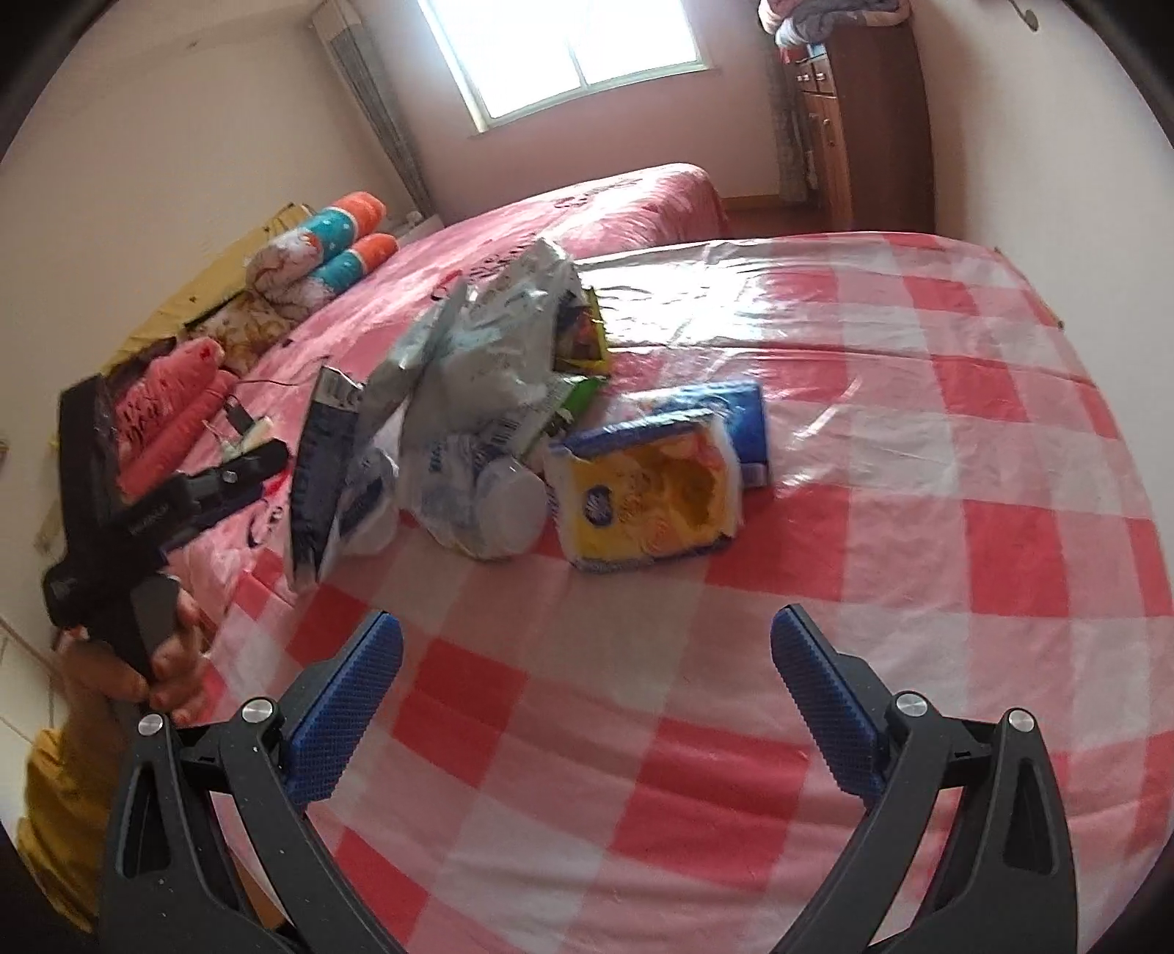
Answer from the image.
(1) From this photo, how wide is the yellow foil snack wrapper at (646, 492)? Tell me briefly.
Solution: About 3.1 inches, judging by the image.
